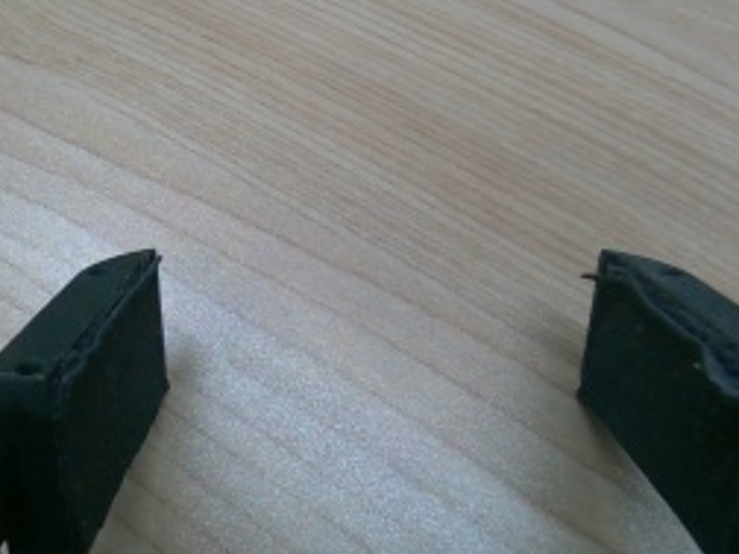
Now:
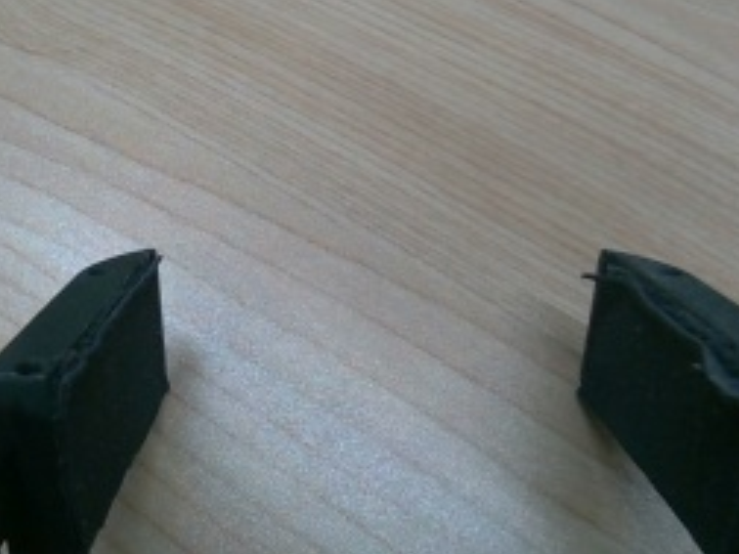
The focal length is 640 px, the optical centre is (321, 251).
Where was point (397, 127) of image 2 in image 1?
[397, 137]
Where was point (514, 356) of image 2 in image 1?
[517, 370]
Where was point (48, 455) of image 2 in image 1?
on the gripper
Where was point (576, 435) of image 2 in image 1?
[580, 451]
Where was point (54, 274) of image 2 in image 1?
[50, 288]
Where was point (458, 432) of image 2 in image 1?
[461, 448]
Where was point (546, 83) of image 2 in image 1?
[547, 92]
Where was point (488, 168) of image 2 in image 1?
[489, 178]
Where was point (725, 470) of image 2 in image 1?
on the gripper
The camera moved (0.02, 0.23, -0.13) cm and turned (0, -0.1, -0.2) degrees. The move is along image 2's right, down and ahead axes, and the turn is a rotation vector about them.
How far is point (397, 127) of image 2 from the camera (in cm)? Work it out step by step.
Same point in image 1: (397, 137)
Lens distortion: small
Corrected for the turn = (397, 137) rotated by (0, 0.1, 0.2) degrees = (399, 137)
Disparity in y = 137 - 127 = 10 px
Pixels from centre = 137 - 251 = -114 px
Depth = (focal length * move down - pixels from centre * move ahead) / disparity = (640 * 0.23 - (-114) * (-0.13)) / 10 = (147.2 - 14.82) / 10 = 132.38 / 10 = 13.2 cm
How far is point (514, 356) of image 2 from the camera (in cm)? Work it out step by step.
Same point in image 1: (517, 370)
Lens distortion: small
Corrected for the turn = (517, 370) rotated by (0, 0.1, 0.2) degrees = (518, 371)
Disparity in y = 371 - 356 = 15 px
Pixels from centre = 371 - 251 = 120 px
Depth = (focal length * move down - pixels from centre * move ahead) / disparity = (640 * 0.23 - 120 * (-0.13)) / 15 = (147.2 - (-15.6)) / 15 = 162.8 / 15 = 10.9 cm
